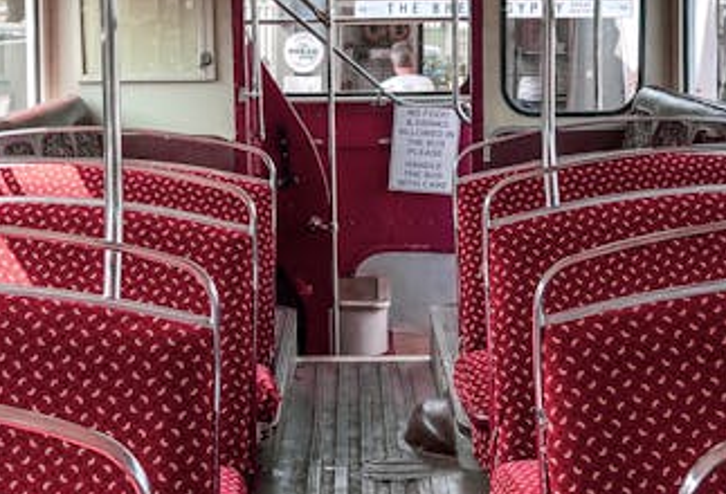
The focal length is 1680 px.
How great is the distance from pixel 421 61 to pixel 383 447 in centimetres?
274

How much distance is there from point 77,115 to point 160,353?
5602 mm

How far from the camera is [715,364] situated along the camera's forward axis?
2.13 metres

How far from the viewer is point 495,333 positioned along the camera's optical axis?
3114mm

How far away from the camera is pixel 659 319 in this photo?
2114 mm

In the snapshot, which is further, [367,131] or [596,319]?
[367,131]

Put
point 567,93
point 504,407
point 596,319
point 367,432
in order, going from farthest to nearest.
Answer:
point 567,93 → point 367,432 → point 504,407 → point 596,319

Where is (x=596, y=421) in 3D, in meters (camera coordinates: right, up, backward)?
(0.29, -0.22, -2.09)

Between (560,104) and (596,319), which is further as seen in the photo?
(560,104)

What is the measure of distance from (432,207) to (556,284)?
454 centimetres

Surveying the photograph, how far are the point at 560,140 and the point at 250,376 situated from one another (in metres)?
4.26

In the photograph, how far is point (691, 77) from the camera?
7418 millimetres

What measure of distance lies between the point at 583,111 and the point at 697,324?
561 cm

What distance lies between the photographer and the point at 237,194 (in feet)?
12.9

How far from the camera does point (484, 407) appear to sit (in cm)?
361

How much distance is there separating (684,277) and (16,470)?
136cm

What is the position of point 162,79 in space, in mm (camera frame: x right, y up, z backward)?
(-949, 792, -7991)

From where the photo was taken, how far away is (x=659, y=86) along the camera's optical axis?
754cm

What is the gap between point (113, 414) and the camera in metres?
2.14

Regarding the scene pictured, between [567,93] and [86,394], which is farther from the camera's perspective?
[567,93]

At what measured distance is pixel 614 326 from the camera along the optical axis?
6.88ft

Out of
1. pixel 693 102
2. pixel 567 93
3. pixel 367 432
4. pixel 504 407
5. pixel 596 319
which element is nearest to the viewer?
pixel 596 319

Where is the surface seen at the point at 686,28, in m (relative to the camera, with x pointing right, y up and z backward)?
(1.42, 0.96, -7.52)
